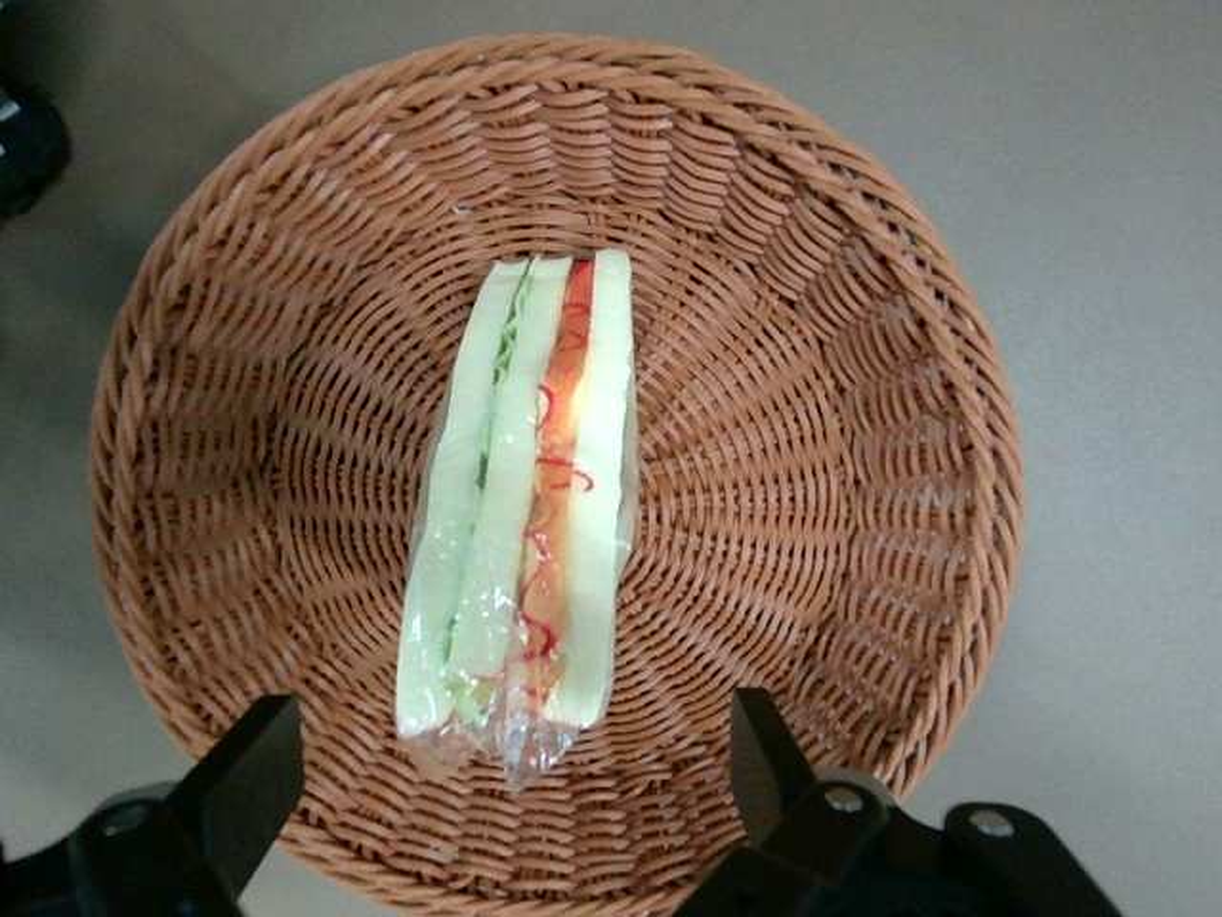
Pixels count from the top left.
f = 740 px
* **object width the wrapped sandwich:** 0.055 m.
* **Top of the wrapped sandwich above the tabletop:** 0.134 m.
